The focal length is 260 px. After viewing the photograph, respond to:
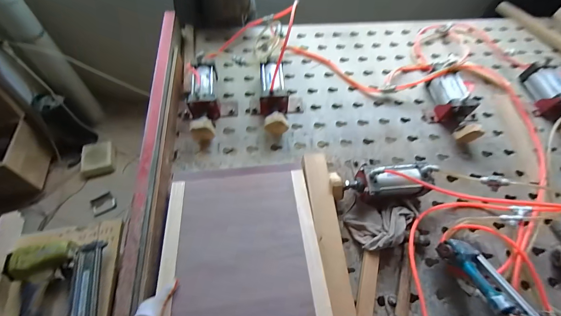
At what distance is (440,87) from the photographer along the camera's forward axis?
1.033m

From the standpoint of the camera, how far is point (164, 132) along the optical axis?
881mm

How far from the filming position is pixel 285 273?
708 millimetres

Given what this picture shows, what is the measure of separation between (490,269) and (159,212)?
0.968m

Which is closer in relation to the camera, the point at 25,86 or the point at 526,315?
the point at 526,315

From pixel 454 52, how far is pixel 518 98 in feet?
1.076

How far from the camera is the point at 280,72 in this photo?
1023 mm

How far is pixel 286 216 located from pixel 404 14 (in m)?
2.405

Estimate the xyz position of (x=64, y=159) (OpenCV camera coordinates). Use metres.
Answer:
(-1.341, 0.007, 1.621)

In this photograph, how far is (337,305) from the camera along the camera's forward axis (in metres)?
0.665

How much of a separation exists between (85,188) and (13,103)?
66.7 cm

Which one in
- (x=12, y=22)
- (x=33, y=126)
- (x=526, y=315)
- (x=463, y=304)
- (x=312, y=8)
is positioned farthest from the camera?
(x=312, y=8)

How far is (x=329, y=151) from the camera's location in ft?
3.183

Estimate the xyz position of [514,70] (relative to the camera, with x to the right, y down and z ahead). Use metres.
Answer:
(1.058, -0.397, 1.181)

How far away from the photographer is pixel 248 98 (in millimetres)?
1066

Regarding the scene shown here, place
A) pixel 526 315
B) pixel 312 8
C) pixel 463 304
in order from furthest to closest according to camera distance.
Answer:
pixel 312 8, pixel 463 304, pixel 526 315

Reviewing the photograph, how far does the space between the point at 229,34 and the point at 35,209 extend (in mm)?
1442

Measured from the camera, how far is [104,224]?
0.745 m

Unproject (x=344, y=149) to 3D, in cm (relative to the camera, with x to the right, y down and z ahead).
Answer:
(23.8, -3.2, 97.1)

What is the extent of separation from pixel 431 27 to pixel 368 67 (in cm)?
44.2

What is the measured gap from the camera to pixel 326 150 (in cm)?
97.2

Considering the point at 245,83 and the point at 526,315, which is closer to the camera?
the point at 526,315

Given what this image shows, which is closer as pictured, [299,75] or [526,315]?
[526,315]
